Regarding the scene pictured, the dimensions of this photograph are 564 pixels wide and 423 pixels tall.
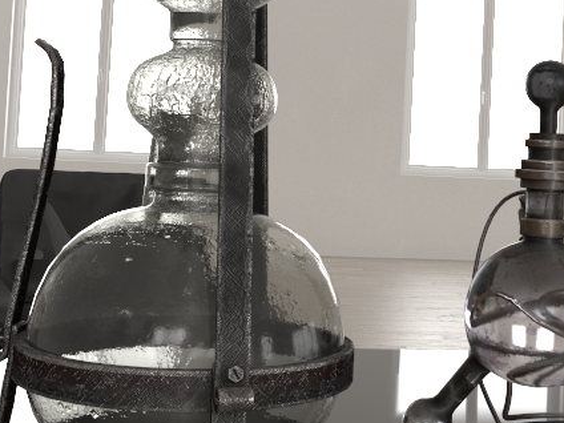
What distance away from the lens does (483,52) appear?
38.7 ft

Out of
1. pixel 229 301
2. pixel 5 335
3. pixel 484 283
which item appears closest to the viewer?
pixel 229 301

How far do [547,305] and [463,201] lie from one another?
36.1ft

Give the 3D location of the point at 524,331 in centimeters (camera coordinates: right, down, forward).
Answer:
(18, 9, 86)

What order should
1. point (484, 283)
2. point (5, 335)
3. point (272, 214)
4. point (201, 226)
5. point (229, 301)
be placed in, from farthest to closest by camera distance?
point (272, 214) → point (484, 283) → point (5, 335) → point (201, 226) → point (229, 301)

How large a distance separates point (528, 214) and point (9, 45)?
35.8 ft

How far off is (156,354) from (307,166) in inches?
430

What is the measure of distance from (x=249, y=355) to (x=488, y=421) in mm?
411

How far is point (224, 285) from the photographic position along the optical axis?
702 millimetres

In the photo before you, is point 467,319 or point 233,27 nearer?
point 233,27

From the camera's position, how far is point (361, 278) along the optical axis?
9829 millimetres

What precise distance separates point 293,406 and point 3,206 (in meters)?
3.94

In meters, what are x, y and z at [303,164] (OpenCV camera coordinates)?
(0.22, -0.47, 11.61)

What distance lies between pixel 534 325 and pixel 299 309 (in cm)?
21

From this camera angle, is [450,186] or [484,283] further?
[450,186]

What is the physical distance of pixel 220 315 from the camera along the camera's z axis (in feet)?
2.30

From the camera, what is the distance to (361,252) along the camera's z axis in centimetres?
1170

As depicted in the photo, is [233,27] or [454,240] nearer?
[233,27]

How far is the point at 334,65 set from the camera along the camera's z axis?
11.6 metres

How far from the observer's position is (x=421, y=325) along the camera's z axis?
7.43m

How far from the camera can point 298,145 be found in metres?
11.6

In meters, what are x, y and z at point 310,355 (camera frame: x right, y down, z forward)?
(0.02, 0.09, 0.75)

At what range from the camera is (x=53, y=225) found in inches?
179
